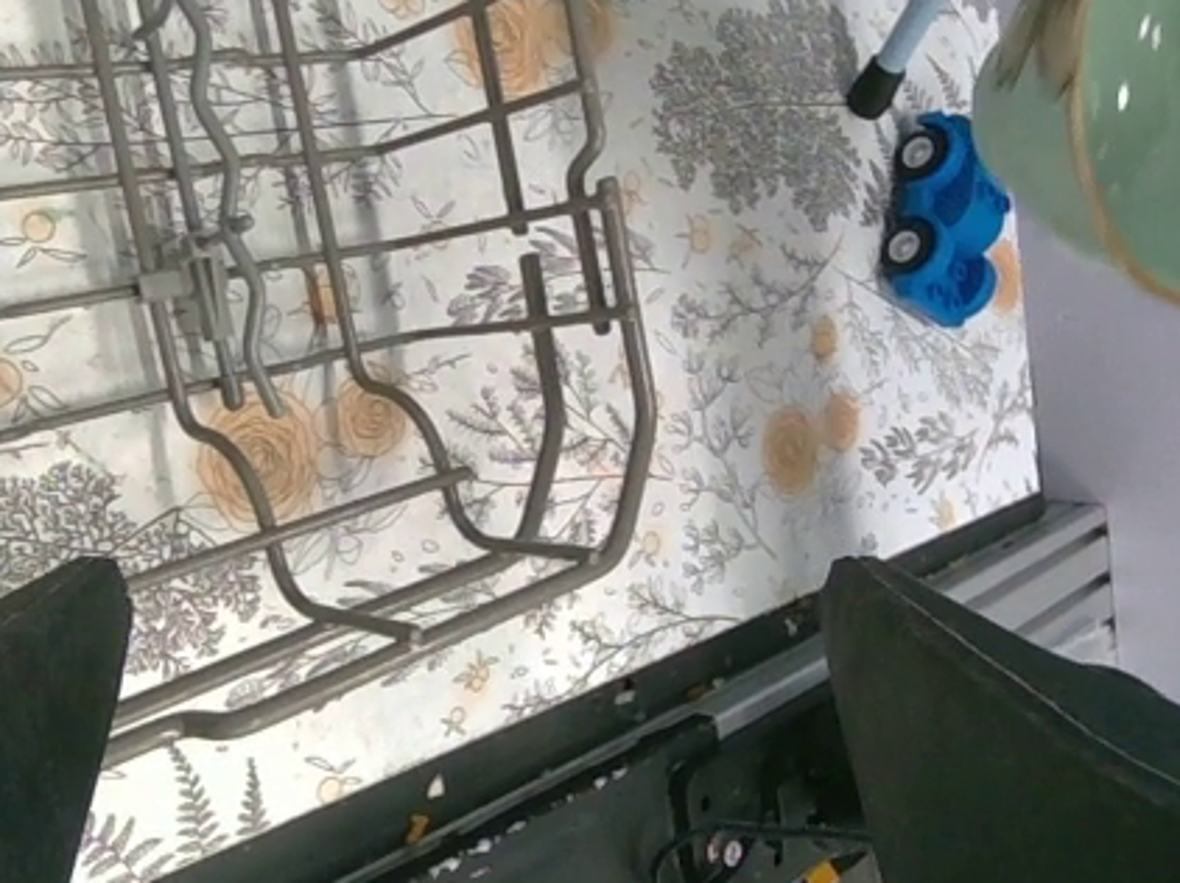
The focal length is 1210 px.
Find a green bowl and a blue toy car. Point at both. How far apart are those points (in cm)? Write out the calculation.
Green bowl: pixel (1161, 68), depth: about 34.8 cm
Blue toy car: pixel (949, 202), depth: about 56.1 cm
Difference across the image: about 1.7 cm
Depth difference = 56.1 - 34.8 = 21.3 cm
Straight-line distance = sqrt(difference across the image^2 + depth difference^2) = sqrt(1.7^2 + 21.3^2) = 21.4 cm
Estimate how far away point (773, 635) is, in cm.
51.6
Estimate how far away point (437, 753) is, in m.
0.392
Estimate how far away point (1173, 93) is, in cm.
35.0
